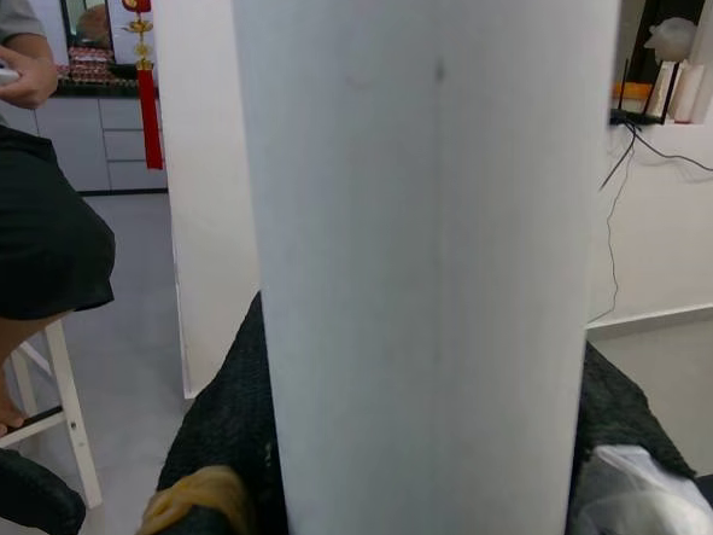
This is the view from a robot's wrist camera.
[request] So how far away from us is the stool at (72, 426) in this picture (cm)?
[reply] 110.2 cm.
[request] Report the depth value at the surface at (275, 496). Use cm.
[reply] 6.3 cm.
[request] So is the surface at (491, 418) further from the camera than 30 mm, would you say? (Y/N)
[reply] Y.
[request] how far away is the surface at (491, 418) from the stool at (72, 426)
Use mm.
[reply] 1281 mm.
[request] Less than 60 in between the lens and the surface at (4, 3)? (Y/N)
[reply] Y.
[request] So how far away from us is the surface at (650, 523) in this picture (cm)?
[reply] 6.0 cm.
